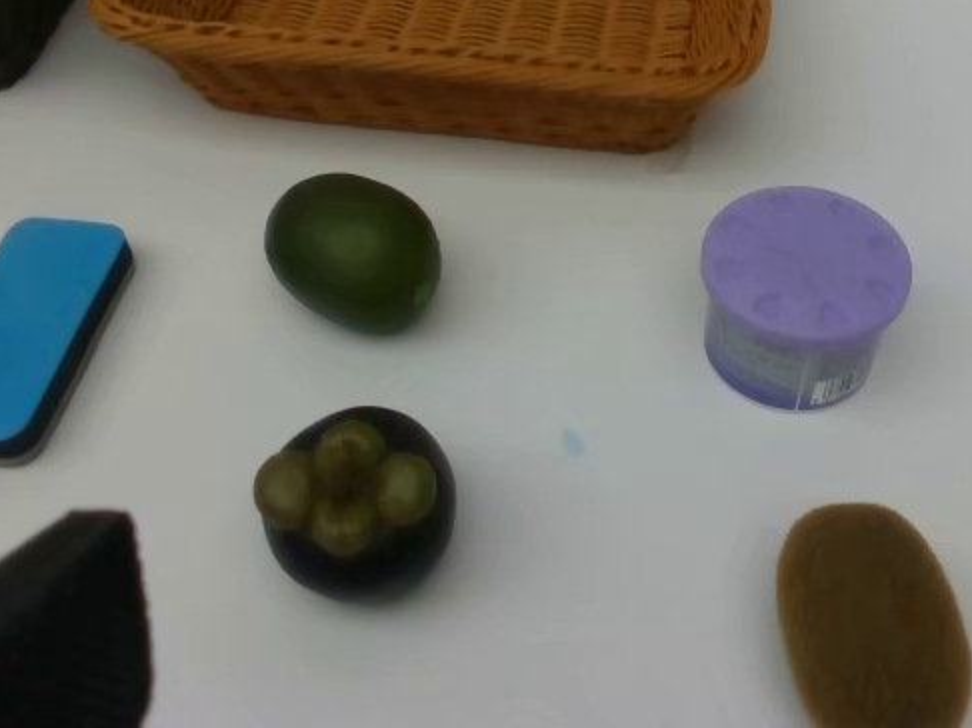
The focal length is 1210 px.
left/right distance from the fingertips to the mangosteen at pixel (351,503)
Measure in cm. Left 6.4 centimetres
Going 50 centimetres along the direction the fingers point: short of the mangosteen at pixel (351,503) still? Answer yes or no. No
